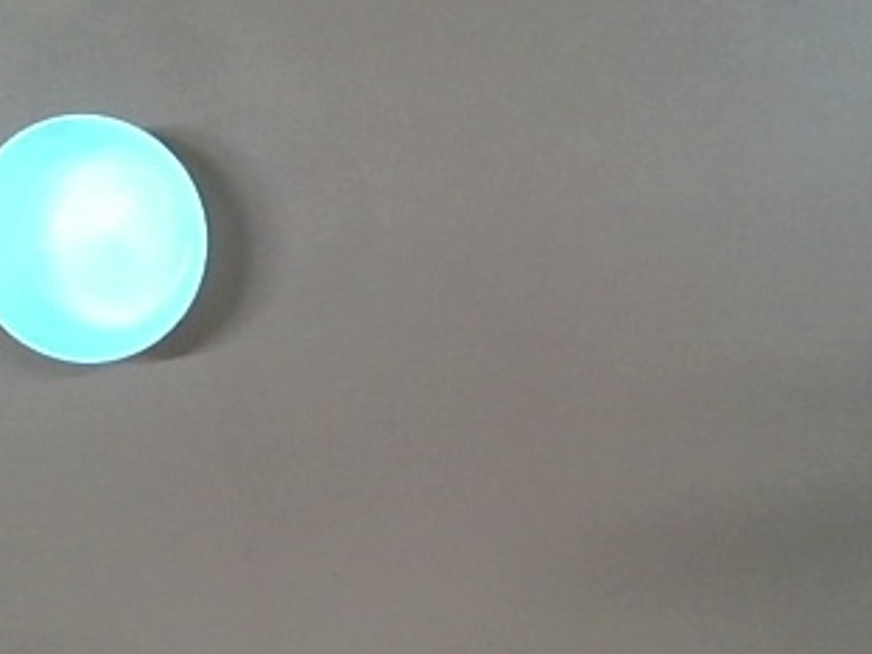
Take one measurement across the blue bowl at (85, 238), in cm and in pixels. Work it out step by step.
Real size ≈ 12.4 cm
Opposite edges: (0, 324), (172, 152)
Size in the image = √((172 - 0)² + (324 - 152)²) = 243 px
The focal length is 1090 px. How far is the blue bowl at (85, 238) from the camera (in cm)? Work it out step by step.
Distance from the camera = focal length · real size / size in the image = 1090 · 12.4 / 243 = 55.6 cm
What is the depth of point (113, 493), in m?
0.584
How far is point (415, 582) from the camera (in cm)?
57.8
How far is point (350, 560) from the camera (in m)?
0.579
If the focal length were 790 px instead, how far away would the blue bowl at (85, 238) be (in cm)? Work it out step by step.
Distance from the camera = focal length · real size / size in the image = 790 · 12.4 / 243 = 40.3 cm
